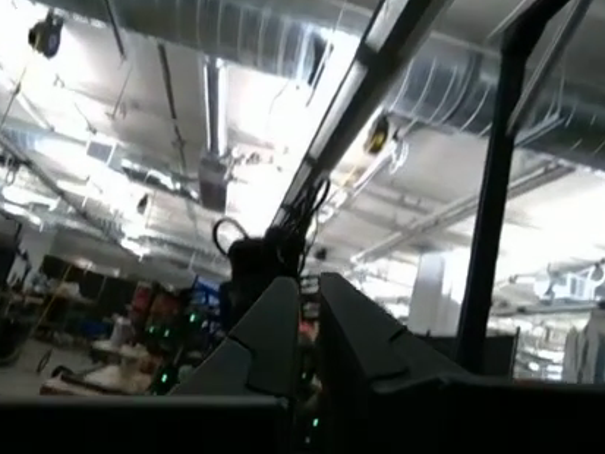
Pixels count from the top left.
**Question:** Is point (52, 226) nearer to the camera than point (551, 289), or the other way round?
**Answer:** Point (551, 289)

**Question:** the camera and point (599, 366) less than 5.4m apart?
**Answer:** Yep

**Question:** Can you see whether point (75, 195) or point (249, 155) is farther from the camera?
**Answer:** Point (75, 195)

**Question:** What depth would a depth sensor at the camera report for point (180, 274)? Give it in m.
**Answer:** Roughly 5.70m

**Question:** I'd like the distance from the camera to point (522, 32). Give it in m.
**Answer:** Roughly 1.01m

**Question:** How far is point (522, 32) away from point (180, 274)? Give it in m.
**Answer:** Roughly 5.17m

**Question:** Distance, point (599, 366) to point (551, 289)? Give it in m.
**Answer:** Roughly 2.40m

